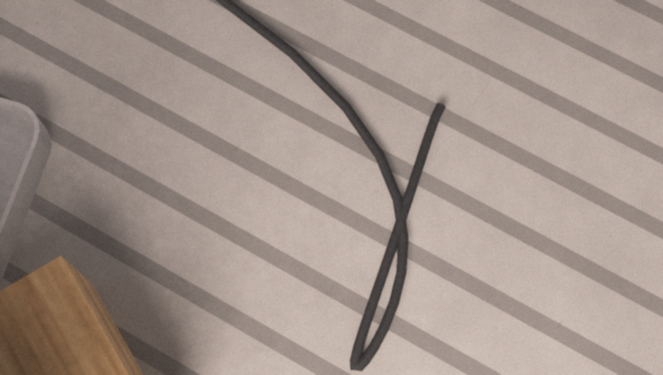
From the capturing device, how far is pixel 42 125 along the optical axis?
0.528 meters

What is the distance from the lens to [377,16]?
56.0 centimetres

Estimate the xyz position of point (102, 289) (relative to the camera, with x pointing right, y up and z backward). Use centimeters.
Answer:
(-11.4, -5.1, -51.6)

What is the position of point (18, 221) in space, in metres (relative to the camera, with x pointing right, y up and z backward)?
(-0.157, -0.017, -0.519)

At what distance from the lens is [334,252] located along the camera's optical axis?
20.53 inches

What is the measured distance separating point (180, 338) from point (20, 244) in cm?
9.5

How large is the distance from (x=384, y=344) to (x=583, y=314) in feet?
0.328

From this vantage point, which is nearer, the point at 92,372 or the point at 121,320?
the point at 92,372

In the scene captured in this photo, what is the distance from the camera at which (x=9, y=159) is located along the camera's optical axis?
533 mm

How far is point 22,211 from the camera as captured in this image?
20.48 inches

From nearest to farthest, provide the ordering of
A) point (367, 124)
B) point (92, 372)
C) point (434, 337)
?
1. point (92, 372)
2. point (434, 337)
3. point (367, 124)

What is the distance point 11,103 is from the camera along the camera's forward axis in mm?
520

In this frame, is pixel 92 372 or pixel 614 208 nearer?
pixel 92 372

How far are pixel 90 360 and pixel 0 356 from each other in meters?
0.039

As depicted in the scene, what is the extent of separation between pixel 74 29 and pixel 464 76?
0.211 metres

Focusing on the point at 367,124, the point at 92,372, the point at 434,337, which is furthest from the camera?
the point at 367,124

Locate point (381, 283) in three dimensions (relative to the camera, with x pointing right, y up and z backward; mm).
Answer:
(25, -47, -511)

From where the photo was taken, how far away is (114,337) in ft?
1.554

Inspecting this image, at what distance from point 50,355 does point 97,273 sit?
0.079m

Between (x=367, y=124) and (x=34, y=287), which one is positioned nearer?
(x=34, y=287)

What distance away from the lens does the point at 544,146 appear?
538 mm

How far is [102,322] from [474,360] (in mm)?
179

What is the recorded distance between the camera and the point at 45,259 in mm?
521
